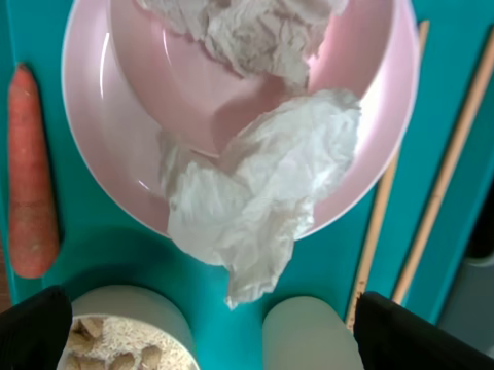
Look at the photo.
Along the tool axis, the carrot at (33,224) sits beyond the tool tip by 3.9 inches.
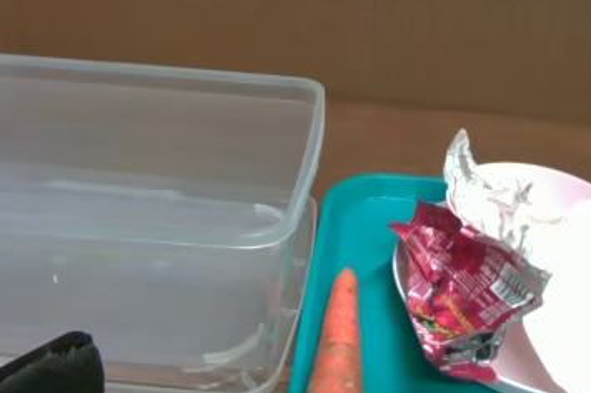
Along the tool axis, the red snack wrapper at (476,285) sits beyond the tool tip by 6.7 inches.
